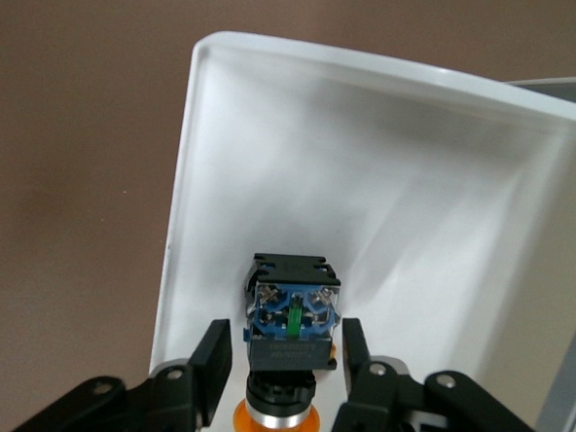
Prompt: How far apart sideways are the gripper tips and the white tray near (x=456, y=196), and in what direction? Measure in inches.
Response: Approximately 3.0 in right.

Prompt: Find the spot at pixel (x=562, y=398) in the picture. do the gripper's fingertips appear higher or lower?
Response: In the picture, the gripper's fingertips appear higher than the spot at pixel (x=562, y=398).

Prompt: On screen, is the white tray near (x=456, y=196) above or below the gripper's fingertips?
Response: In the photo, the white tray near (x=456, y=196) is above the gripper's fingertips.

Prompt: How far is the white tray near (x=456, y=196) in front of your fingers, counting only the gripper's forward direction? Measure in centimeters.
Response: About 1.2 cm, forward only.

